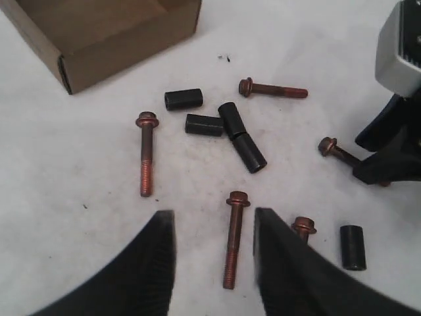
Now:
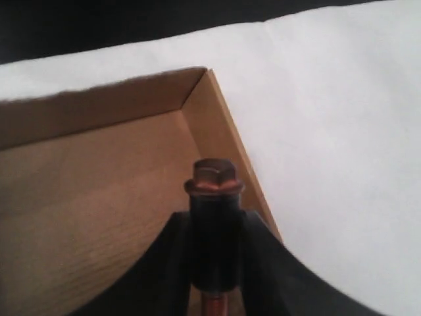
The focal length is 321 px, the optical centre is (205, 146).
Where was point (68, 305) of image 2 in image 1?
[70, 10]
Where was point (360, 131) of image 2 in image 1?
out of view
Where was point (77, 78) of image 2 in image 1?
out of view
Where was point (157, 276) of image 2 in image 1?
on the gripper
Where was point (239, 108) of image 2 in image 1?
out of view
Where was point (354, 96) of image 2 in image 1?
out of view
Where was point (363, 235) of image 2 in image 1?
out of view
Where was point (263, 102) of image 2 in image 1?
out of view
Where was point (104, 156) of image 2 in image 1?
out of view
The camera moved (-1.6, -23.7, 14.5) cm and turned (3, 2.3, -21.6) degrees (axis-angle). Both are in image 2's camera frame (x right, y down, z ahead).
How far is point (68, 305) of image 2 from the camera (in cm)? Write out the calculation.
In image 1: (70, 10)
Lens distortion: small
Without the rotation = (70, 10) rotated by (-3, -2.3, 21.6) degrees = (115, -14)
Shift in y = -14 - 305 = -319 px
Pixels from centre = -14 - 146 = -160 px
Depth = (focal length * move down - pixels from centre * move ahead) / shift = (321 * (-23.7) - (-160) * 14.5) / (-319) = (-7607.7 - (-2320)) / (-319) = -5287.7 / (-319) = 16.6 cm
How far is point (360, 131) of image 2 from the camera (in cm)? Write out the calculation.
In image 1: out of view, so can't triangulate
Depth ~ 29.3 cm
